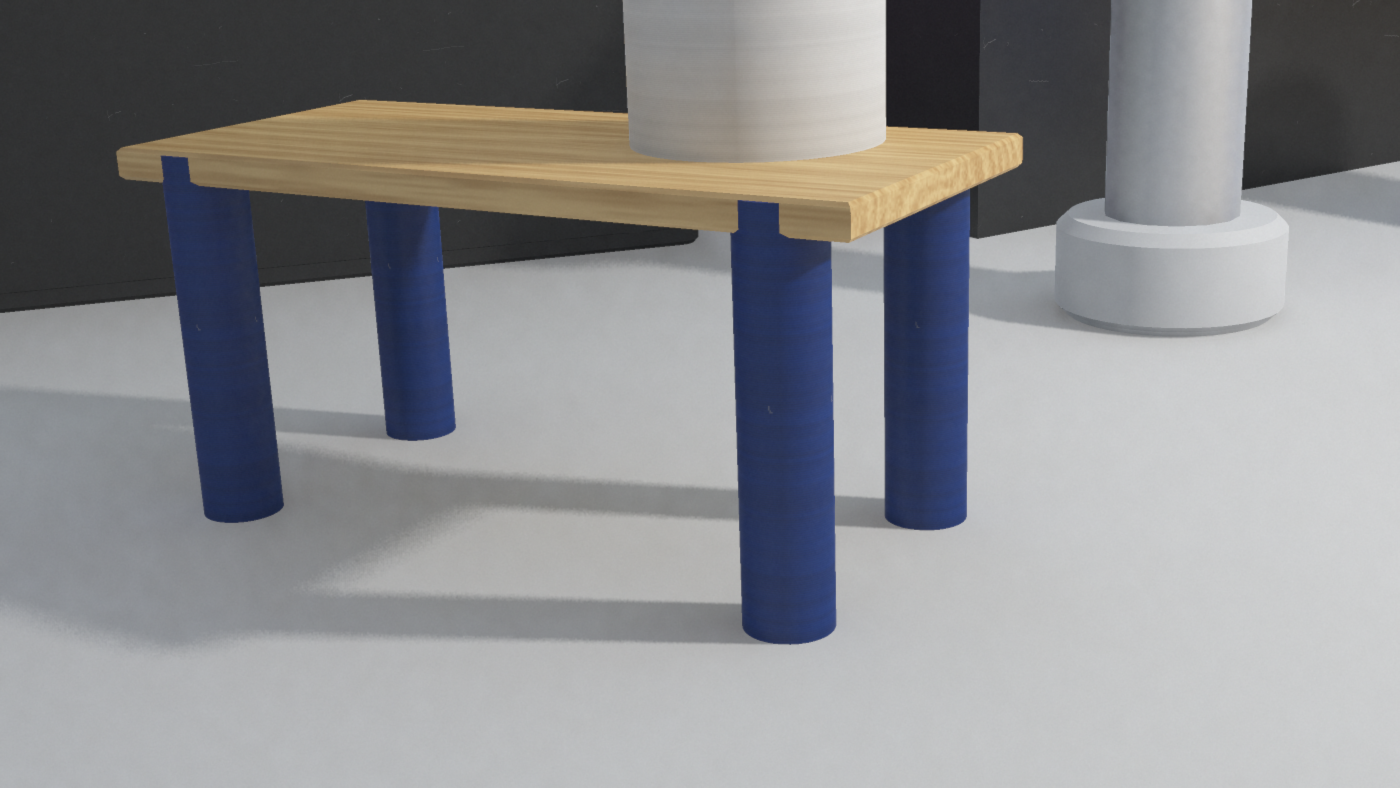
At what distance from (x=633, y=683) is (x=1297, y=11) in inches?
23.47

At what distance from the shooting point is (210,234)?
16.98 inches

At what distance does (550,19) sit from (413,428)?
0.242 metres

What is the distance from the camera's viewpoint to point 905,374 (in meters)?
0.422

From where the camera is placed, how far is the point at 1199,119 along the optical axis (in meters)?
0.581

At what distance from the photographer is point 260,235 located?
27.43 inches

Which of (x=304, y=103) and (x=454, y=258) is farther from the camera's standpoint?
(x=454, y=258)

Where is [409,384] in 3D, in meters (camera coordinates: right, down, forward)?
(-0.084, -0.003, 0.507)

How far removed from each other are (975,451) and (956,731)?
0.163 metres

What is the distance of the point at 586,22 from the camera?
0.698 meters

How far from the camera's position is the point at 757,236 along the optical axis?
0.348m

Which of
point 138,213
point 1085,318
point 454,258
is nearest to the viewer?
point 1085,318

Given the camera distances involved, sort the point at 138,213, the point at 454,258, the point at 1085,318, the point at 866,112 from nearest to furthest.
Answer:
the point at 866,112 → the point at 1085,318 → the point at 138,213 → the point at 454,258

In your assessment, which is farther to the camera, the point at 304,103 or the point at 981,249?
the point at 981,249

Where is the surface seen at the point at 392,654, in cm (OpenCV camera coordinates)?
(-6.5, 5.5, 37.4)

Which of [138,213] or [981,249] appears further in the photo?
[981,249]

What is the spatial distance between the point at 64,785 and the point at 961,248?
0.226m

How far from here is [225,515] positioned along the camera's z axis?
0.453 meters

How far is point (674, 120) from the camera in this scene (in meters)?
0.388

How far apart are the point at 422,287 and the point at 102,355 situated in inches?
6.87

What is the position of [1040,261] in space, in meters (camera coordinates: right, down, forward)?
(0.136, -0.053, 0.702)

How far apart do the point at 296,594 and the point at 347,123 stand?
131 millimetres

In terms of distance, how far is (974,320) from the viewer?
619 mm
